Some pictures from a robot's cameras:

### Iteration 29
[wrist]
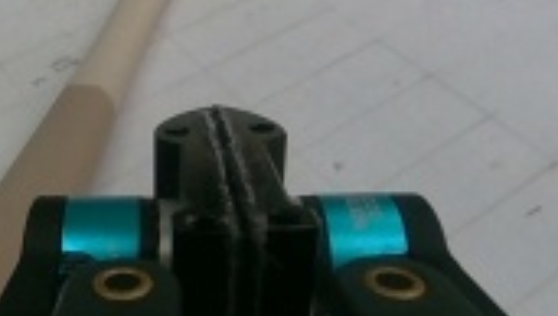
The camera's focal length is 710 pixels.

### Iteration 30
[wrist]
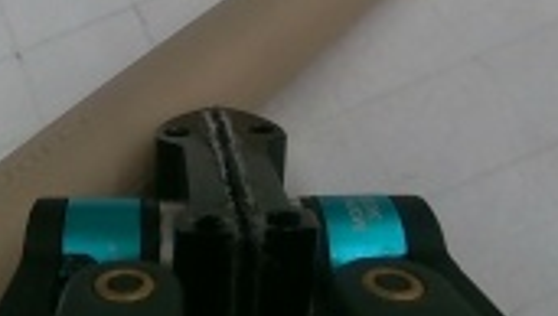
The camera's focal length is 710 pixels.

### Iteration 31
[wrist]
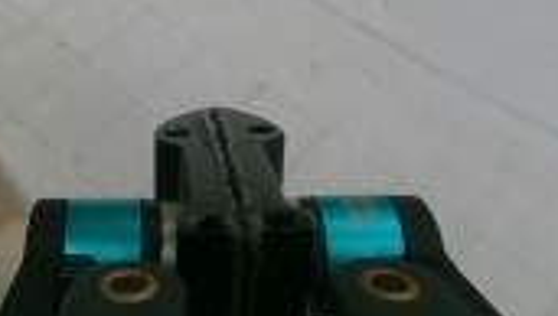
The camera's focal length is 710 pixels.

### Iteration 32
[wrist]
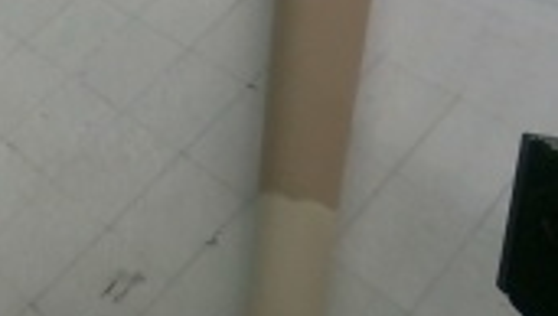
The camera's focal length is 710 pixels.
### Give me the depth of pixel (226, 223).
~0.151 meters.

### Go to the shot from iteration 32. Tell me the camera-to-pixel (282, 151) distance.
~0.154 meters.

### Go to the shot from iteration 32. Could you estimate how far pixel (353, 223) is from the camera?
~0.150 meters.

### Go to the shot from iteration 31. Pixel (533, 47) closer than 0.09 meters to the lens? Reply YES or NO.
NO.

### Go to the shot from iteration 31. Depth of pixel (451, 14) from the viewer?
~0.194 meters.

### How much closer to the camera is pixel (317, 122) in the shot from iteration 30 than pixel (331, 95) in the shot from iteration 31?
0.056 meters.

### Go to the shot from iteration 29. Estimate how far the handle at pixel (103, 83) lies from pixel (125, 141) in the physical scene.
~0.020 meters.

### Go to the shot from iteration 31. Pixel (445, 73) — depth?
~0.184 meters.

